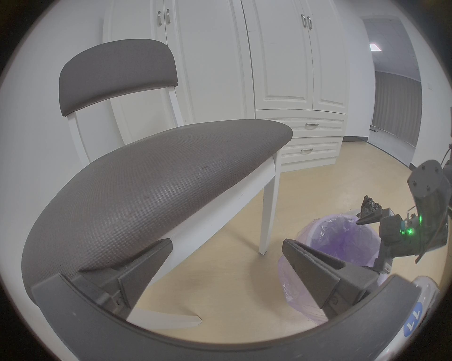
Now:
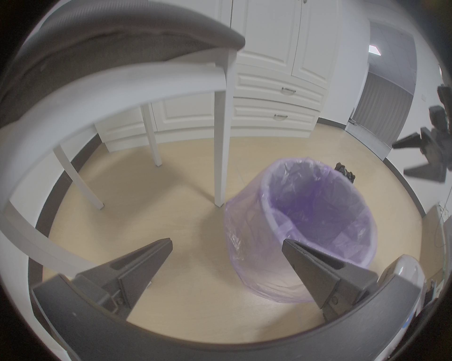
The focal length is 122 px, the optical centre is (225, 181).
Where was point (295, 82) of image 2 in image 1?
[317, 115]
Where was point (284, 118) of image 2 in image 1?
[310, 151]
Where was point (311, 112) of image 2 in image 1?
[334, 140]
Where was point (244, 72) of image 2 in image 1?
[270, 117]
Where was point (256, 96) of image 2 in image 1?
hidden
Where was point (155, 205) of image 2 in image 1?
[205, 251]
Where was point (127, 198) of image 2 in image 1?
hidden
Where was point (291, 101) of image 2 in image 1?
[315, 134]
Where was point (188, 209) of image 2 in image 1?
[236, 254]
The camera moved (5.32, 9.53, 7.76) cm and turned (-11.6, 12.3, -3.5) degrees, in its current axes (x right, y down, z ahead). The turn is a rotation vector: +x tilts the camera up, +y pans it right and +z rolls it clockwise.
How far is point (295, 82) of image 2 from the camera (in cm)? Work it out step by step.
In image 1: (317, 115)
Lens distortion: too large to triangulate
Depth by eye ≈ 55.9 cm
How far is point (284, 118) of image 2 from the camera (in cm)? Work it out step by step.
In image 1: (310, 151)
Lens distortion: too large to triangulate
Depth by eye ≈ 74.7 cm
